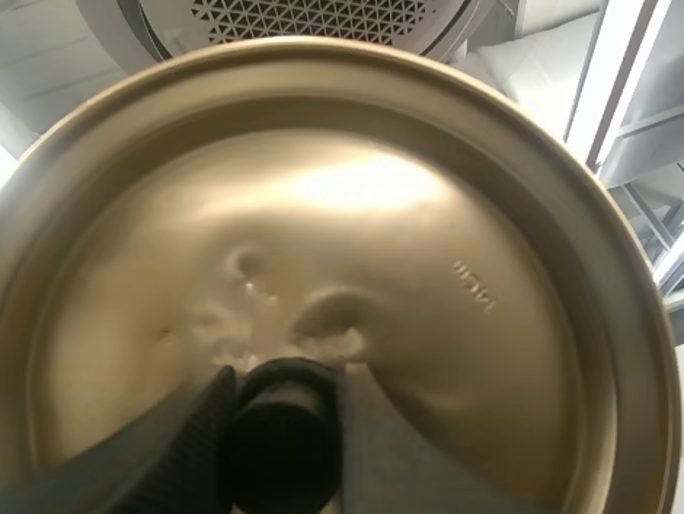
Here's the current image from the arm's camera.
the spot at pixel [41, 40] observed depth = 209 centimetres.
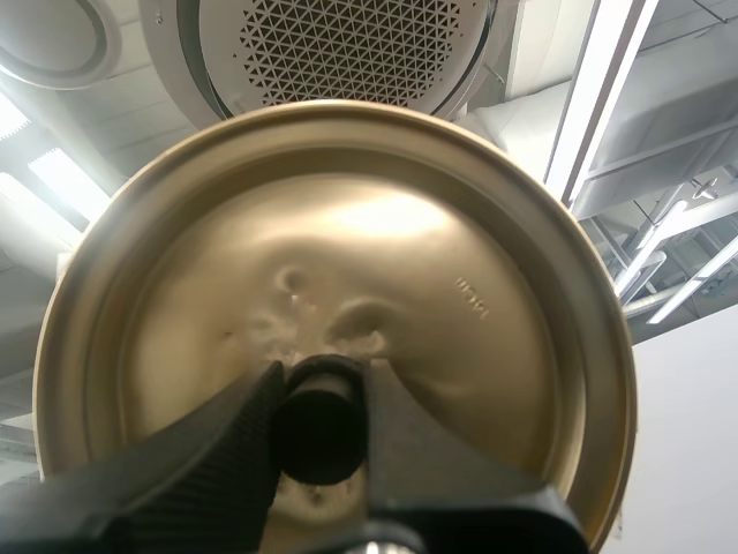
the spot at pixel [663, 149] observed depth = 241 centimetres.
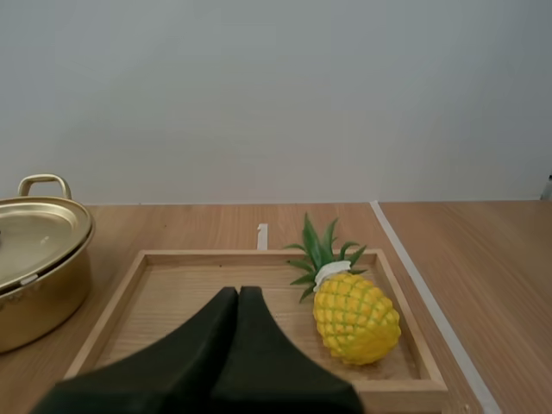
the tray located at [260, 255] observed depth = 36 centimetres.
